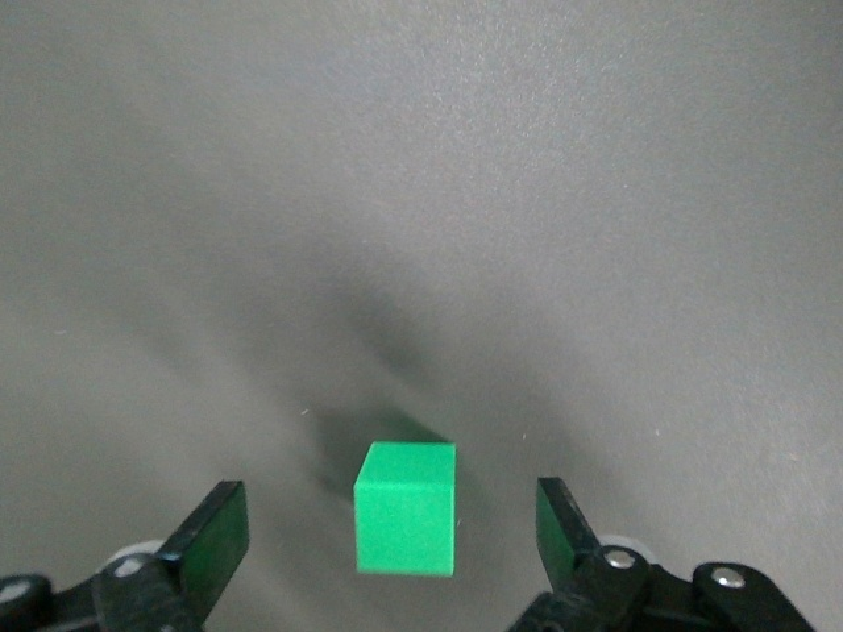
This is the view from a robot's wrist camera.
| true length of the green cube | 5.0 centimetres |
